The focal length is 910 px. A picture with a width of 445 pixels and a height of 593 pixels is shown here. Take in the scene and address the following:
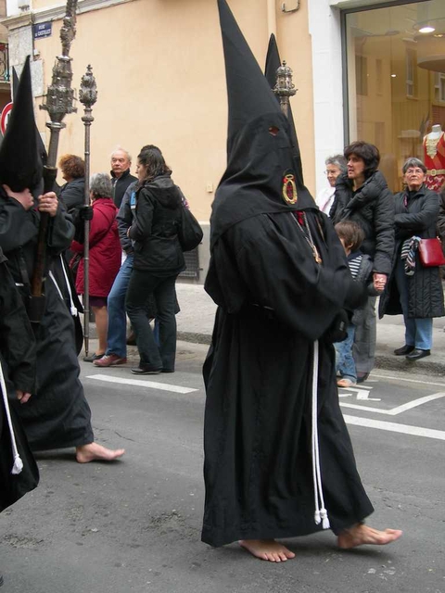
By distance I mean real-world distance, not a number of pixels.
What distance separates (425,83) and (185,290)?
4372 millimetres

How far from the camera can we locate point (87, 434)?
5.32m

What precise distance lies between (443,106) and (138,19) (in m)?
5.11

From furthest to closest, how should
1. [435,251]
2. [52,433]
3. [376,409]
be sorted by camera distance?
[435,251] > [376,409] > [52,433]

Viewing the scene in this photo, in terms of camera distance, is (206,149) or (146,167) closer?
(146,167)

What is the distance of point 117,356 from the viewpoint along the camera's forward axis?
848cm

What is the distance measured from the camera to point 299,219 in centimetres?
380

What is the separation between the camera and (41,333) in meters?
5.14

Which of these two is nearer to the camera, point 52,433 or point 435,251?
point 52,433

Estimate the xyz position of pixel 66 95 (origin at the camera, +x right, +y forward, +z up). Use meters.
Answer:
(-0.88, 5.11, 1.13)

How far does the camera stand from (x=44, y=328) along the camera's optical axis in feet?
16.9

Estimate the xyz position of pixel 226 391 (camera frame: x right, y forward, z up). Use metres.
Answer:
(0.02, 3.83, -0.40)

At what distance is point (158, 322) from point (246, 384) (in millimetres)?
4542

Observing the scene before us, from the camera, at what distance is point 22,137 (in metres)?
4.21

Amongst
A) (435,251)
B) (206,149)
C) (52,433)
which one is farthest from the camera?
(206,149)

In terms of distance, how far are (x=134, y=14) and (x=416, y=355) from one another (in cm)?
838

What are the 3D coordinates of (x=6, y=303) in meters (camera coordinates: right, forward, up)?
(-0.89, 3.75, -0.03)

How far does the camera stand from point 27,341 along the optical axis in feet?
12.4

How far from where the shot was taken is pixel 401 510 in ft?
14.9

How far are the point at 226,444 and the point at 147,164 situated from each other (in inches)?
166

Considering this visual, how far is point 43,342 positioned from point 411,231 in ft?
13.9

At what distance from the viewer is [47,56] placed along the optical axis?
52.0 ft

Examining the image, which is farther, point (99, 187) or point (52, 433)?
point (99, 187)
